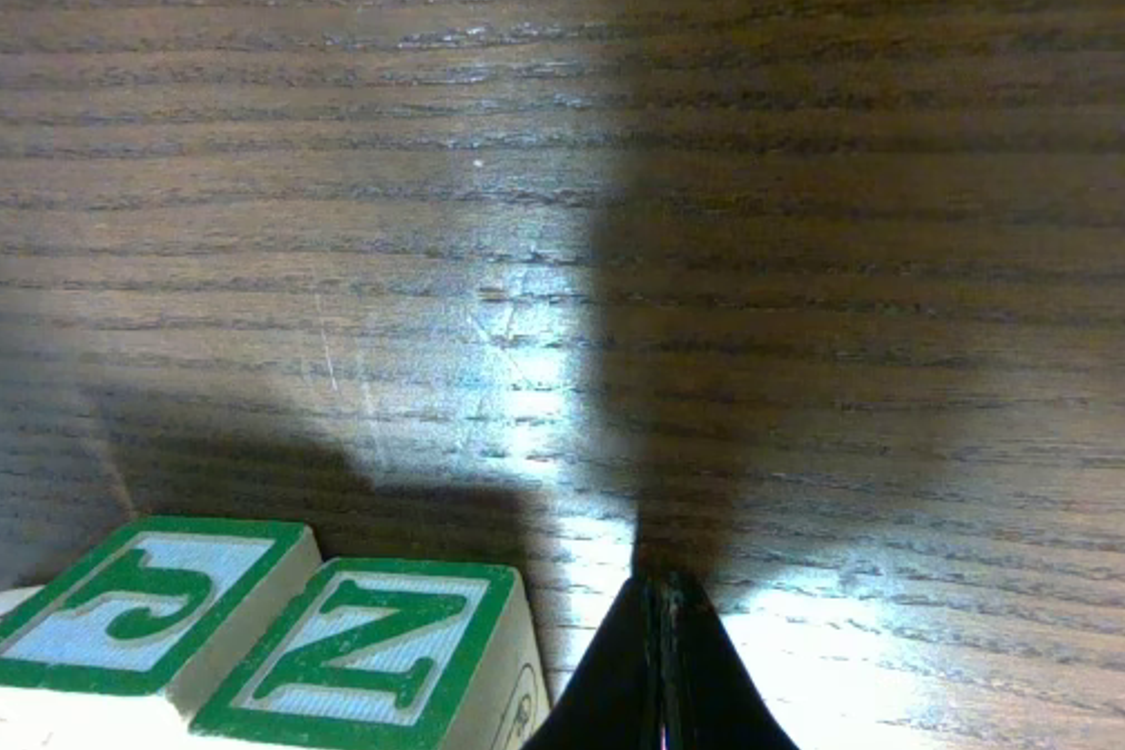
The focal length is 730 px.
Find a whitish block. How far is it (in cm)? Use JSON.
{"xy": [385, 686], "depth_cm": 8.0}
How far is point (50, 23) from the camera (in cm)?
7.4
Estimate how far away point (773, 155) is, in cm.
6.9
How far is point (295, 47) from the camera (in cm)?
7.1
